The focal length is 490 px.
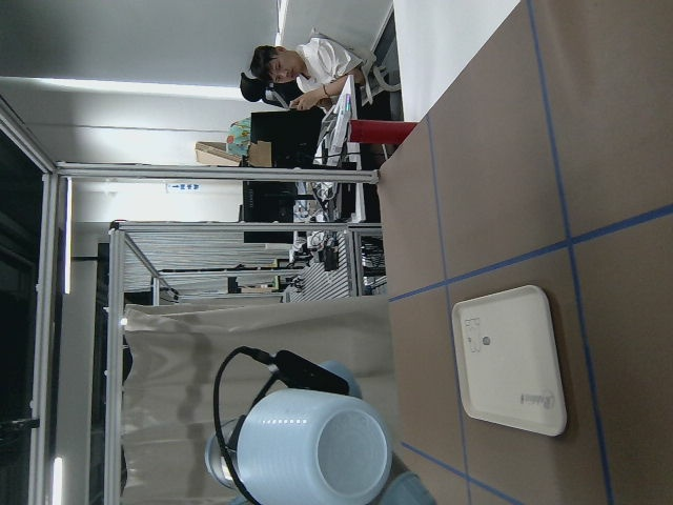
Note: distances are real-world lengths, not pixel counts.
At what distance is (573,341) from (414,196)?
2.065ft

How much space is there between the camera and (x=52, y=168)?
127.2 cm

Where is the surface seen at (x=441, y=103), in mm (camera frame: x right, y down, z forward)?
(226, -323, 1065)

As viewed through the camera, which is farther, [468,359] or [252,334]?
[252,334]

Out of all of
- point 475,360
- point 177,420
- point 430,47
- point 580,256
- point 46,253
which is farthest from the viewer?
point 177,420

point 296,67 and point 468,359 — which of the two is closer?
point 468,359

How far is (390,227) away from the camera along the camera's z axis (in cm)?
141.3

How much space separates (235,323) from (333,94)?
4.267 ft

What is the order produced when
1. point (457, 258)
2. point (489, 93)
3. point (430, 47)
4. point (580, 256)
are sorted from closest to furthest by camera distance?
point (580, 256) → point (489, 93) → point (457, 258) → point (430, 47)

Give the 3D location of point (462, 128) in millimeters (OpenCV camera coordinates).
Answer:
(249, -245, 975)

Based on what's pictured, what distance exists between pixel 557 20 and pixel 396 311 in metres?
0.86

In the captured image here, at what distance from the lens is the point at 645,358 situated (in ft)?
1.82

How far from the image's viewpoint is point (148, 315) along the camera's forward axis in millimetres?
1832

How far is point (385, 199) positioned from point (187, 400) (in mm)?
1070

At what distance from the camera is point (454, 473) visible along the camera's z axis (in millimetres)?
1039

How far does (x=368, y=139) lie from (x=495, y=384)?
2.526 feet

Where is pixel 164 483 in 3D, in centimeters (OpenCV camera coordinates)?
(-63.0, 84.6, 176.6)

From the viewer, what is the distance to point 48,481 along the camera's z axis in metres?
1.21

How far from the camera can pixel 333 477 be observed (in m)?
0.29

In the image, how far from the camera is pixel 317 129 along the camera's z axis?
2.26 meters

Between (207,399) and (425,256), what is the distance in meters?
1.11

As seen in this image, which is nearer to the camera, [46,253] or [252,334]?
[46,253]

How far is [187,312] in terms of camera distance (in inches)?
73.91
